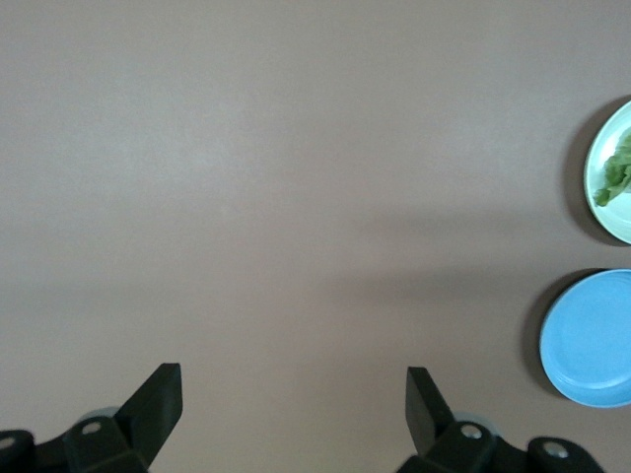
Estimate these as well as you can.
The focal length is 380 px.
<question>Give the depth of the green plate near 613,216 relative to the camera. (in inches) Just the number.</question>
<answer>19.5</answer>
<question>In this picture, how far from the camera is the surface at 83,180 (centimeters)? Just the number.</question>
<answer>47.8</answer>
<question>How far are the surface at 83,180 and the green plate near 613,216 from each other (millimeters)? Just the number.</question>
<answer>686</answer>
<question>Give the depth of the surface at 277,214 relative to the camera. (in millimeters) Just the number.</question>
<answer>492</answer>
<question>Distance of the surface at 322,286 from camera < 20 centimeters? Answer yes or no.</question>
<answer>no</answer>
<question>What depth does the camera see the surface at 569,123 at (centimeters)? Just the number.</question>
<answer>48.7</answer>
